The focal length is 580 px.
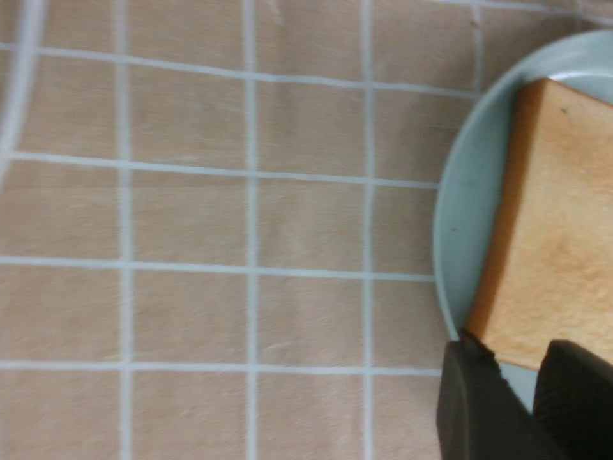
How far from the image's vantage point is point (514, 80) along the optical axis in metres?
0.240

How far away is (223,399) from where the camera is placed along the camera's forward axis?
0.746 feet

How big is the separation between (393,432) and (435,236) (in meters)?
0.085

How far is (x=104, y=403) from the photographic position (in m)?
0.216

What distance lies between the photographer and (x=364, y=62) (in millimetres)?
240

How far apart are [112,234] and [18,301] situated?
1.61 inches

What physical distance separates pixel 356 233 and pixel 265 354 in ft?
0.201

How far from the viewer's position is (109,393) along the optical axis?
216 mm

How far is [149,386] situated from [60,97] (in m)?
0.114

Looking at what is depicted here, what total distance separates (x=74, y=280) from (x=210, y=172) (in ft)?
0.216

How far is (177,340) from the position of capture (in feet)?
0.733

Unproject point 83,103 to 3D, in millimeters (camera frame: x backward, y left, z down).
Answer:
(-215, 84, -47)

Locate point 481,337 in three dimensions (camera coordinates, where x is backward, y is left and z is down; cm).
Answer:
(-22.4, -6.7, 4.1)

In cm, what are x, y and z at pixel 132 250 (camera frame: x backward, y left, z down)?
(-21.9, 6.7, 0.8)

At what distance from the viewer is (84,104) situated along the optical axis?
0.216 m

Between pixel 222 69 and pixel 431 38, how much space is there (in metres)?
0.088

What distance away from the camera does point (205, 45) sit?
8.96 inches

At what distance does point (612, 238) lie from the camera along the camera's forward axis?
0.234 m
